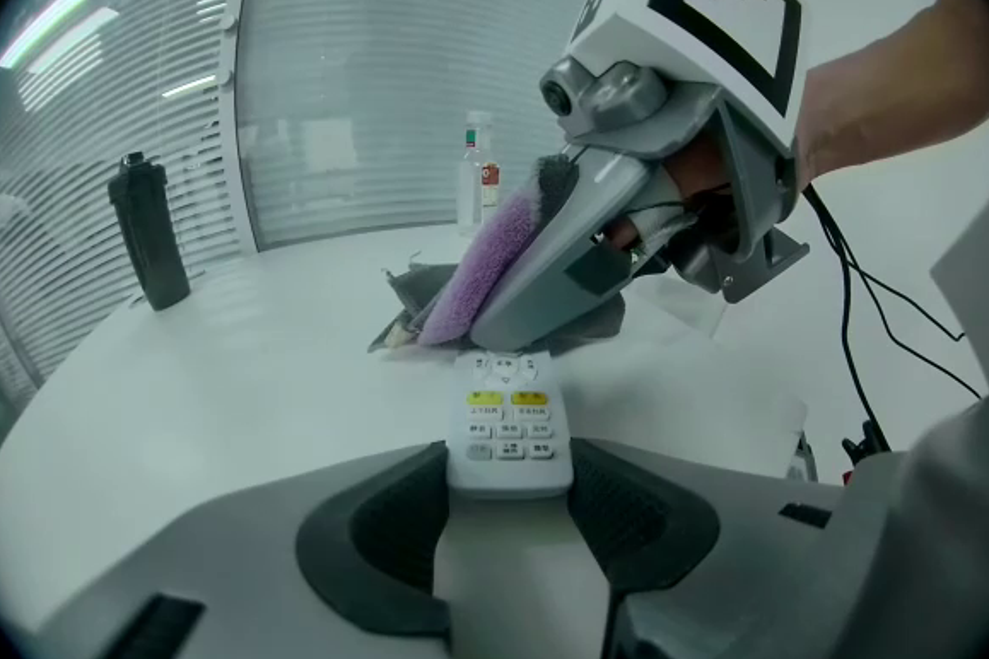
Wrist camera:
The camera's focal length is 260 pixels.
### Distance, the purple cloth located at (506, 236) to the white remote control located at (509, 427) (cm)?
7.0 centimeters or so.

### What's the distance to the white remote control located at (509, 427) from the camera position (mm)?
Approximately 76 millimeters.

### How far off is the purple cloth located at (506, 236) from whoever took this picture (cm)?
Its depth is about 9.8 centimeters.

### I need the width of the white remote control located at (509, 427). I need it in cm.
I'd say 3.7 centimeters.

